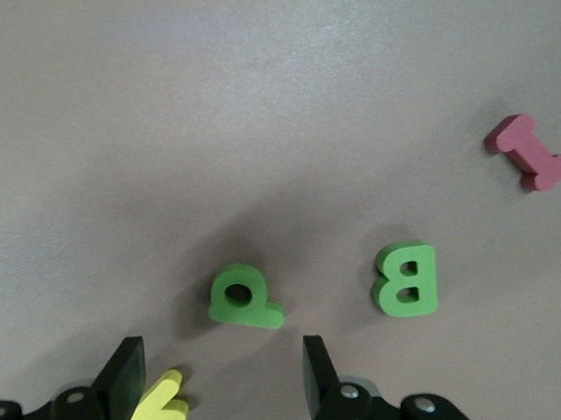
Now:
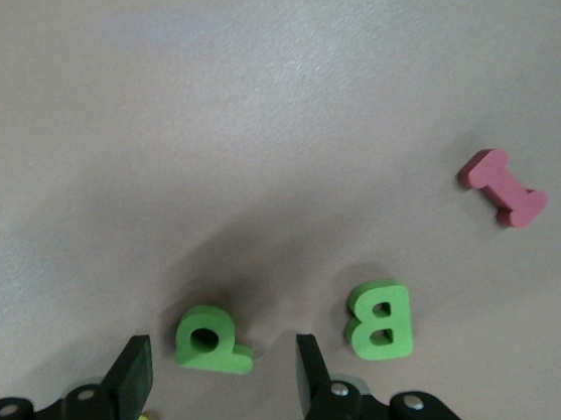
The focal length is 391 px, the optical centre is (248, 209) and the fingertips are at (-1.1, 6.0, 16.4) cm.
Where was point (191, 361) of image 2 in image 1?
[225, 315]
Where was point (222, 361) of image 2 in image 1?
[255, 316]
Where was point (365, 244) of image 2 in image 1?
[392, 206]
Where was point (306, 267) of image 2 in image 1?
[333, 233]
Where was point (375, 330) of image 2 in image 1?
[401, 288]
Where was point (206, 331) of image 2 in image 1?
[241, 287]
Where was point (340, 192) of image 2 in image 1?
[363, 165]
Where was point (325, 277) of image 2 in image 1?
[353, 240]
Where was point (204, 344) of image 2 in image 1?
[238, 300]
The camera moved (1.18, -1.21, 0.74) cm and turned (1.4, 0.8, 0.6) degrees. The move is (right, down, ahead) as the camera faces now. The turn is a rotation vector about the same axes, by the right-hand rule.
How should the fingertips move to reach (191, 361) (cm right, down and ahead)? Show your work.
Match in image 1: (225, 315)
Lens distortion: small
Without the rotation = (225, 315) rotated by (-1.4, -0.8, -0.6) degrees = (221, 326)
Shift in y = 326 - 361 = -35 px
Pixels from centre = 326 - 209 = 117 px
Depth = (focal length * move down - pixels from centre * move ahead) / shift = (391 * (-1.21) - 117 * 0.74) / (-35) = (-473.11 - 86.58) / (-35) = -559.69 / (-35) = 16.0 cm
Right of the camera = (x - centre x) * depth / focal length = (191 - 248) * 16.0 / 391 = -2.3 cm
Down from the camera = (y - centre y) * depth / focal length = (361 - 209) * 16.0 / 391 = 6.2 cm
Offset = (right, down, depth) - fingertips = (-2.3, 6.2, 16.0) - (-1.1, 6.0, 16.4) = (-1.2, 0.2, -0.4) cm
Would the fingertips close on that exact spot? yes
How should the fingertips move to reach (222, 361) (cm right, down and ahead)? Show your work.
Match in image 1: (255, 316)
Lens distortion: small
Without the rotation = (255, 316) rotated by (-1.4, -0.8, -0.6) degrees = (251, 326)
Shift in y = 326 - 361 = -35 px
Pixels from centre = 326 - 209 = 117 px
Depth = (focal length * move down - pixels from centre * move ahead) / shift = (391 * (-1.21) - 117 * 0.74) / (-35) = (-473.11 - 86.58) / (-35) = -559.69 / (-35) = 16.0 cm
Right of the camera = (x - centre x) * depth / focal length = (222 - 248) * 16.0 / 391 = -1.1 cm
Down from the camera = (y - centre y) * depth / focal length = (361 - 209) * 16.0 / 391 = 6.2 cm
Offset = (right, down, depth) - fingertips = (-1.1, 6.2, 16.0) - (-1.1, 6.0, 16.4) = (0.0, 0.2, -0.4) cm
Would the fingertips close on that exact spot? yes
